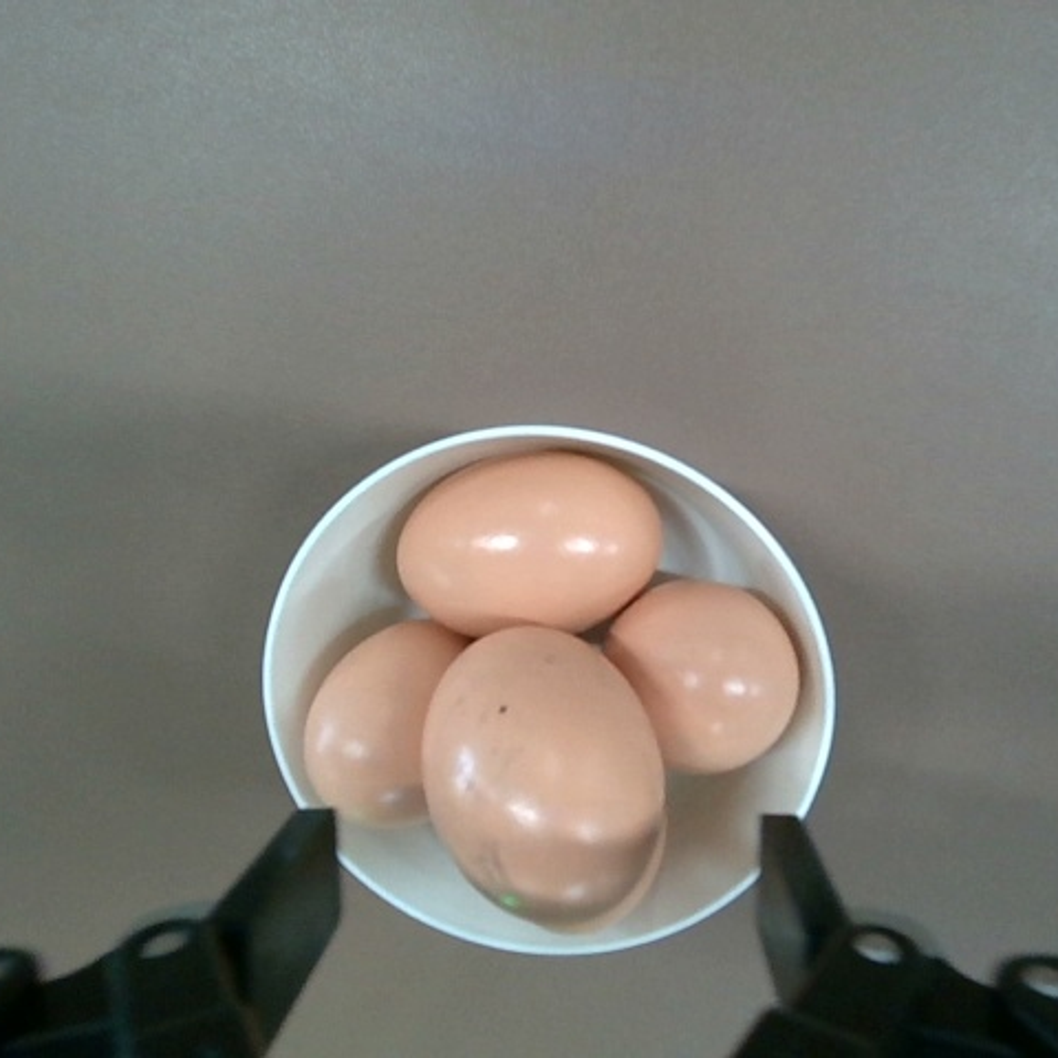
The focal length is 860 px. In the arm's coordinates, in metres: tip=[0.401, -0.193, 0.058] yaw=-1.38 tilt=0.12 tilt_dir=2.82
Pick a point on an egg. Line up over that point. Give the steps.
Egg: at (543, 770)
Where the gripper would land: (555, 842)
Gap right in the picture ≈ 0.000 m
Gap up in the picture ≈ 0.023 m
Picture right, in the arm's axes = (cos(yaw), sin(yaw)) = (cos(-1.38), sin(-1.38)) = (0.190, -0.982)
Picture up, in the arm's axes = (-sin(yaw), cos(yaw)) = (0.982, 0.190)
Move = gap right × picture right + gap up × picture up = 0.000 × (0.190, -0.982) + 0.023 × (0.982, 0.190) = (0.023, 0.004) m
New position = tip + move = (0.401, -0.193) + (0.023, 0.004) = (0.424, -0.189) m
Distance to move = √(0.023² + 0.004²) = 0.023 m
Lined up before the move (within 0.02 m)? 0.023 ≥ 0.02, so no
